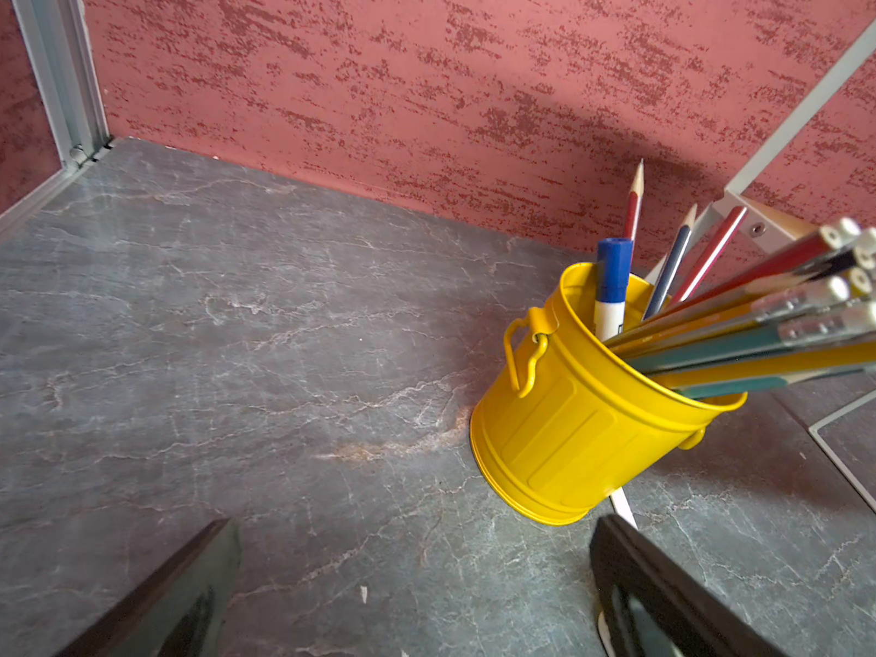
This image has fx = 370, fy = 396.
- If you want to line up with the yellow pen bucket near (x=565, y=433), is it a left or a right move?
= right
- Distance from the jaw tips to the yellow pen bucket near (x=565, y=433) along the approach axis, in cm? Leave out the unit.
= 7.6
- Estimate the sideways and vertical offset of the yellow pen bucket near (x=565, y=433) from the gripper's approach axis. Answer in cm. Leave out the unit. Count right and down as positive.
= [7.3, 3.7]
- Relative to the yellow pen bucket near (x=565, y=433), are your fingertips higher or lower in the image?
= lower
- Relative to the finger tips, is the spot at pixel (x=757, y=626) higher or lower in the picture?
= lower
